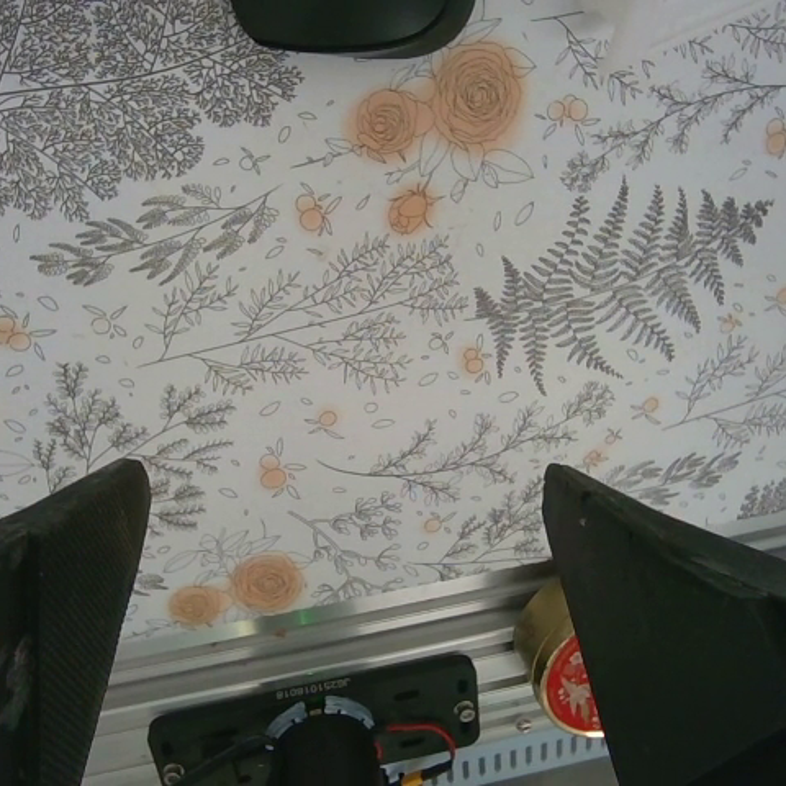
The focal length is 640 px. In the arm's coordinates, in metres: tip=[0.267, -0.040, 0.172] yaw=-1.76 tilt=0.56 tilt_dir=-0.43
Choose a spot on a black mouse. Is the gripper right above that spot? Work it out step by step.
Black mouse: at (367, 28)
Where the gripper would land: (294, 323)
Error right in the image ≈ 0.029 m
Error up in the image ≈ 0.120 m
Image right, in the arm's axes = (cos(yaw), sin(yaw)) = (cos(-1.76), sin(-1.76)) = (-0.188, -0.982)
Image up, in the arm's axes = (-sin(yaw), cos(yaw)) = (0.982, -0.188)
Move = error right × image right + error up × image up = 0.029 × (-0.188, -0.982) + 0.120 × (0.982, -0.188) = (0.112, -0.051) m
Goal = tip + move = (0.267, -0.040) + (0.112, -0.051) = (0.379, -0.091) m
Distance to move = √(0.112² + (-0.051)²) = 0.123 m
Lined up (within 0.02 m)? 0.123 ≥ 0.02, so no
